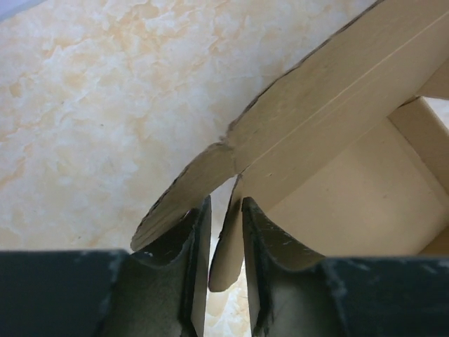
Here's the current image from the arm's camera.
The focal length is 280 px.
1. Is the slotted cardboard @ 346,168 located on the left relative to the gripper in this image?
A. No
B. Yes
A. No
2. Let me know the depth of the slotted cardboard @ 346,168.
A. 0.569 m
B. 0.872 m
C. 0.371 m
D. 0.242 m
C. 0.371 m
